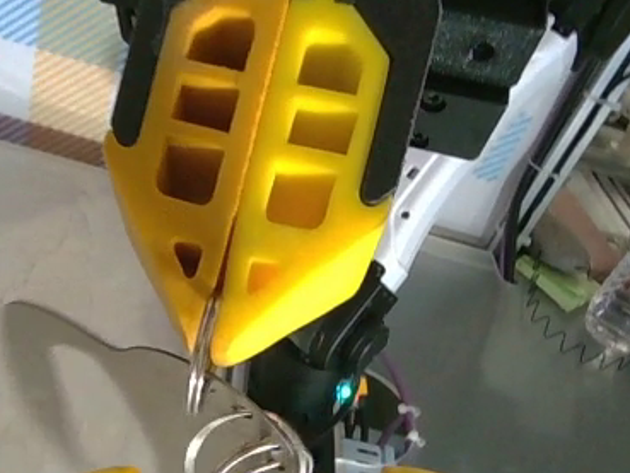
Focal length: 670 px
- I'd like the distance from the camera to the surface at (205,193).
- Close to 4.6 inches.
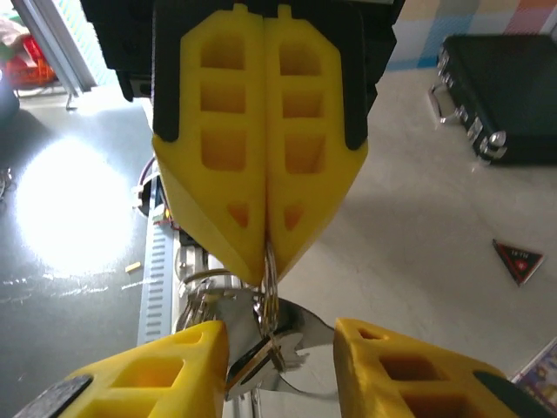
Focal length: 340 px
- I'd like the distance from the camera to the surface at (474,241).
- Close to 18.9 inches.
